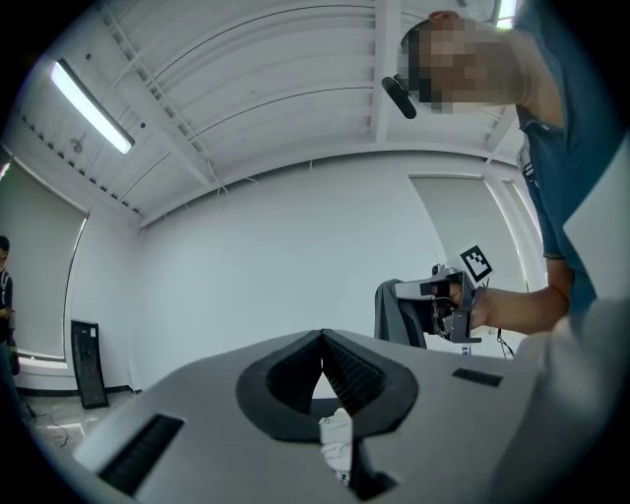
Compute the norm of the vector from pixel (447, 297) to pixel (334, 231).
Options: 40.4 in | 86.6 in
Answer:
40.4 in
Estimate the distance that separates pixel (318, 313) and pixel (253, 139).
Options: 12.4 in | 38.5 in | 67.8 in | 21.9 in
Answer:
67.8 in
Pixel (447, 297) — depth?
Options: 1.9 in | 7.4 in | 3.8 in
Answer:
7.4 in
Looking at this photo, what's the depth of pixel (206, 298)?
Options: 11.9 in | 23.4 in | 6.1 in | 45.9 in
Answer:
45.9 in
From the viewpoint of this shot, is pixel (411, 171) under 100 in away?
Options: Yes | No
Answer:
Yes
Estimate the distance that separates pixel (271, 283) and pixel (411, 171).
Options: 35.2 in | 17.9 in | 69.2 in
Answer:
69.2 in
Now determine: pixel (253, 139) or pixel (318, 313), which is farther from the camera?
Options: pixel (253, 139) | pixel (318, 313)
Answer:
pixel (253, 139)
How far away does pixel (334, 231) sit from the point where this was shot?
Options: 46.6 in | 93.5 in
Answer:
46.6 in
